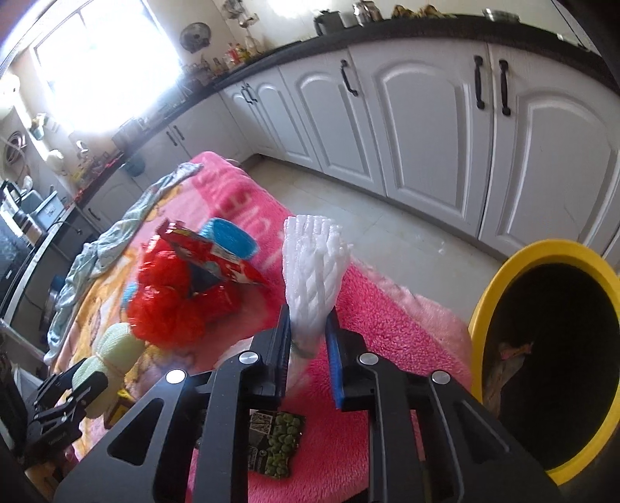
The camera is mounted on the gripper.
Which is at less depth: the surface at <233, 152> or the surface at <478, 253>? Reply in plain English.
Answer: Checking the surface at <233, 152> against the surface at <478, 253>, the one with less depth is the surface at <478, 253>.
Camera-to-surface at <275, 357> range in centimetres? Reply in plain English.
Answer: The distance between the camera and the surface at <275, 357> comes out to 8.1 centimeters.
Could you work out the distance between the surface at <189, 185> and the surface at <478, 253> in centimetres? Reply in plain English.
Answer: The Euclidean distance from the surface at <189, 185> to the surface at <478, 253> measures 91.4 centimeters.
